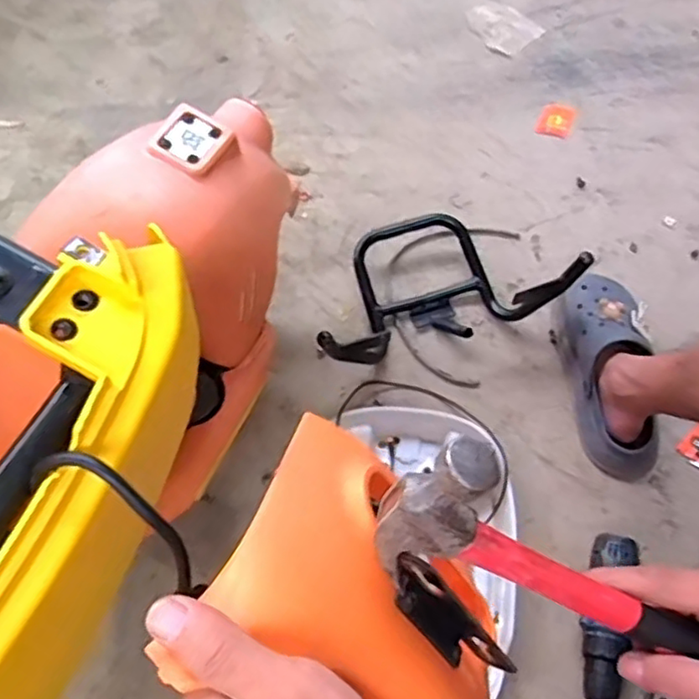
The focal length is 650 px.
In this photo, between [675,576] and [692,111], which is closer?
[675,576]

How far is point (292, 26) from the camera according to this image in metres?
1.212

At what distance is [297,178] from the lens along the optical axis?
1.044 meters

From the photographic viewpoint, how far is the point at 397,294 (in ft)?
3.073

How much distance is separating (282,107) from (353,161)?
0.572 ft

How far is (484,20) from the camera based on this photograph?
3.915ft

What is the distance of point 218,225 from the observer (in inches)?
22.28

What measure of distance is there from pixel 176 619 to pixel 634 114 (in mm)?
1082

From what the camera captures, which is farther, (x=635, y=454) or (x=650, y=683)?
(x=635, y=454)

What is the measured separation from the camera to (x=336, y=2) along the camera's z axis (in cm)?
123.3

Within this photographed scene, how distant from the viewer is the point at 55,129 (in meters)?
1.148

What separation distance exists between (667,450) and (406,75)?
0.760 m

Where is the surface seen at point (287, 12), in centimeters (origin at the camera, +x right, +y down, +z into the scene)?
(-10.9, -60.9, 123.4)

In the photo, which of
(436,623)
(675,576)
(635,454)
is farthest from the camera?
(635,454)

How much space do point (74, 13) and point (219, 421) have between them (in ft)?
3.319

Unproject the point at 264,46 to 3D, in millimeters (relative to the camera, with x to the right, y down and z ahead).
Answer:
(-148, -535, 1203)

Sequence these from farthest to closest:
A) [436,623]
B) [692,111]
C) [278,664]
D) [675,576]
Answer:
1. [692,111]
2. [436,623]
3. [675,576]
4. [278,664]

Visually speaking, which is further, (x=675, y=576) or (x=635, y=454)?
(x=635, y=454)

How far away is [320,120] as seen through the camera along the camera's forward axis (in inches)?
43.35

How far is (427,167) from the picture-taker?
3.367 feet

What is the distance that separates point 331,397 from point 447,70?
25.58 inches

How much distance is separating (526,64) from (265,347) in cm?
76.6

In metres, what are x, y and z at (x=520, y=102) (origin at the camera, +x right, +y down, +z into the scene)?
(0.289, -0.408, 1.097)
